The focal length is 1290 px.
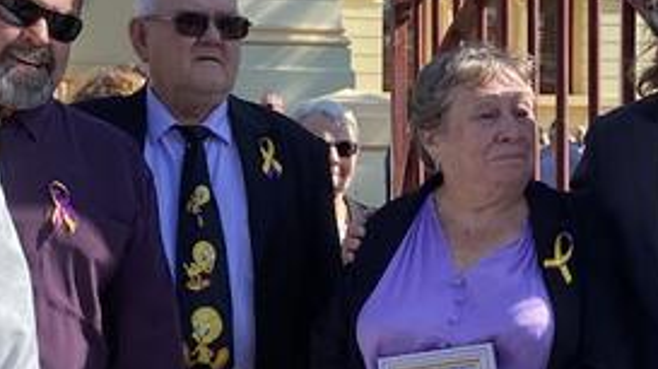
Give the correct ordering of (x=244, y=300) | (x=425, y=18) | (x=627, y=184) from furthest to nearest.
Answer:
(x=425, y=18) → (x=244, y=300) → (x=627, y=184)

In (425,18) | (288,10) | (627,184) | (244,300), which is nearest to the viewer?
(627,184)

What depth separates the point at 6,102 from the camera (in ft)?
9.51

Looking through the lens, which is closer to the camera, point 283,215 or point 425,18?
point 283,215

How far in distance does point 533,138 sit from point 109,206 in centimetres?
97

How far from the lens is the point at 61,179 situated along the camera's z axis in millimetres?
2909

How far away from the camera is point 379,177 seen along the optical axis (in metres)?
16.2

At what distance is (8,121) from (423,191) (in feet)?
3.22

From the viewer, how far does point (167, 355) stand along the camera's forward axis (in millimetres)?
2915

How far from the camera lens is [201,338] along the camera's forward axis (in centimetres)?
323

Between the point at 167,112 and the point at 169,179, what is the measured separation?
19 cm

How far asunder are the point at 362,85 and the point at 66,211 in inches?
901

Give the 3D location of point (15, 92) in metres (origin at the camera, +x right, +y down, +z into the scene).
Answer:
(-0.72, -0.21, 2.90)

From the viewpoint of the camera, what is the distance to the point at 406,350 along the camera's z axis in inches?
111

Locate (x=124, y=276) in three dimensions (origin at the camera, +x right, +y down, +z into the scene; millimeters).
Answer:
(-473, 211, 2943)

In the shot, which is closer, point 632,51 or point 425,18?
point 632,51

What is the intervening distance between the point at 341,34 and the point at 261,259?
17.5m

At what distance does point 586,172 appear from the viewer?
2.98 meters

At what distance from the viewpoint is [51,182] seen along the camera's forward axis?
114 inches

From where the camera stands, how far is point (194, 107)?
3377 millimetres

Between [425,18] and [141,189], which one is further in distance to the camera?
[425,18]

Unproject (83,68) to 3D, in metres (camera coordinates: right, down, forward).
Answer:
(-4.01, -1.89, 20.79)

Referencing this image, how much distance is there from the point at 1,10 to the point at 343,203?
269 cm
